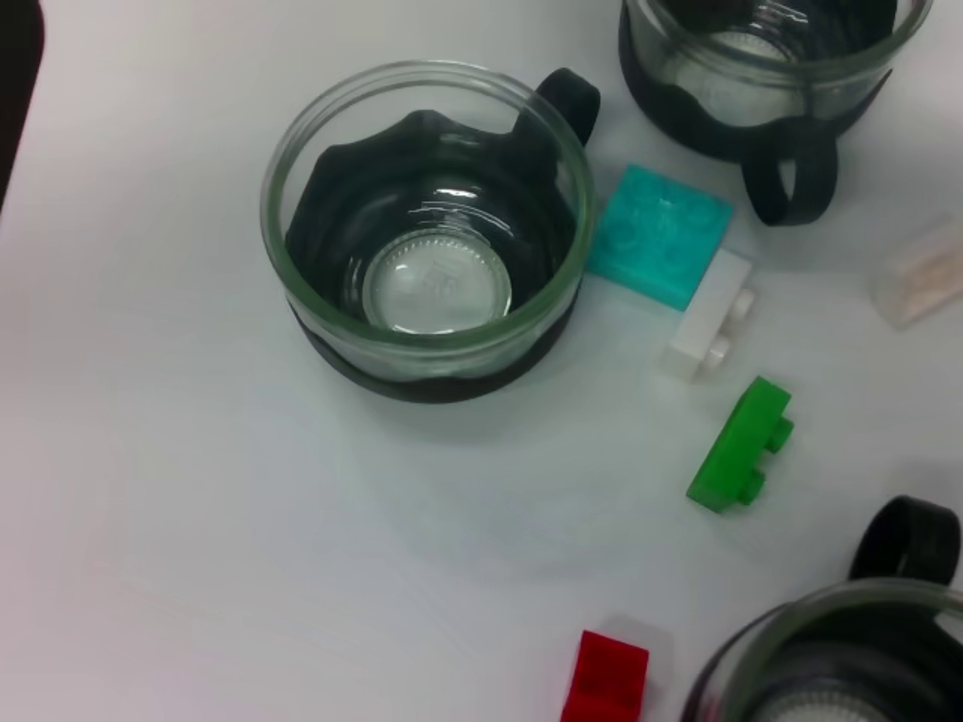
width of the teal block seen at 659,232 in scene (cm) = 3
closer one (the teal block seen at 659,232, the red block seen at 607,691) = red block
